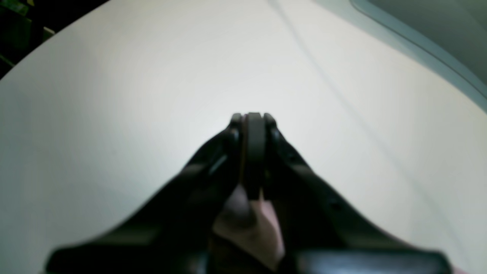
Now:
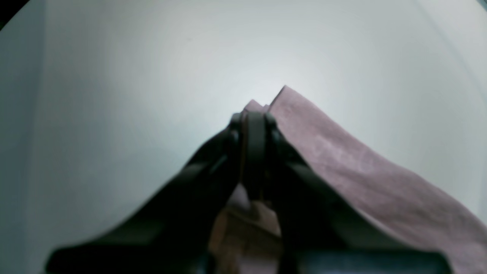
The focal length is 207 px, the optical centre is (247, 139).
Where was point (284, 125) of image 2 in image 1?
hidden
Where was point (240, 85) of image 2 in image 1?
hidden
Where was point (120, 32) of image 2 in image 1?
[42, 154]
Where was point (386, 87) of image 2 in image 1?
hidden
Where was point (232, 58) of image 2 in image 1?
[158, 172]
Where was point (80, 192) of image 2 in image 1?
out of view
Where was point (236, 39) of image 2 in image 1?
[164, 150]
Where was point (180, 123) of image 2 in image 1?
hidden
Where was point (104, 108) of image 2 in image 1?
[13, 247]
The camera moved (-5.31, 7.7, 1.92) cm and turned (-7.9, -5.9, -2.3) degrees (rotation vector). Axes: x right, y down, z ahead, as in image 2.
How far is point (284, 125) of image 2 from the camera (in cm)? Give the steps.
Same point in image 1: hidden, so can't triangulate
Depth by eye ≈ 18.3 cm
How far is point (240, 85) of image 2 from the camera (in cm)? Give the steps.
Same point in image 1: hidden, so can't triangulate
Depth by eye ≈ 18.8 cm
